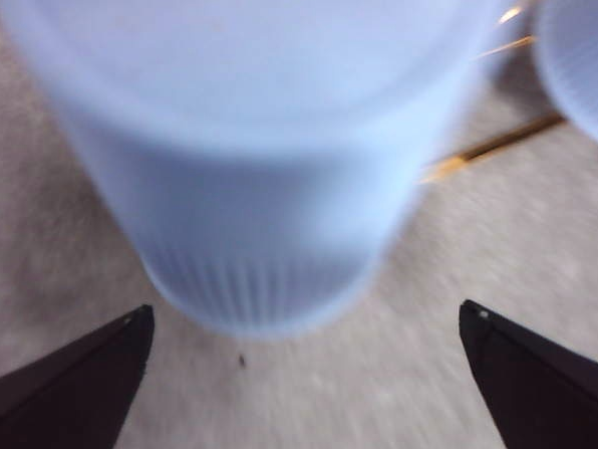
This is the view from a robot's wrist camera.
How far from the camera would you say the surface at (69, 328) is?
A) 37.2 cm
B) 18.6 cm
B) 18.6 cm
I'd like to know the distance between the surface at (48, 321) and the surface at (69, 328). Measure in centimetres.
0.9 cm
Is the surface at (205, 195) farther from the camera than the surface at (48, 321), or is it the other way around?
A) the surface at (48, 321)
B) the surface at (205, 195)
A) the surface at (48, 321)
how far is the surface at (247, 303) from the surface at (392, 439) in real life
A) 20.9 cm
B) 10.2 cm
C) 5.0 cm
B) 10.2 cm
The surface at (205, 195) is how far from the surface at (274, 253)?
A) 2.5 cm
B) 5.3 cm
A) 2.5 cm
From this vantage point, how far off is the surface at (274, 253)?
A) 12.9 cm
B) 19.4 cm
A) 12.9 cm
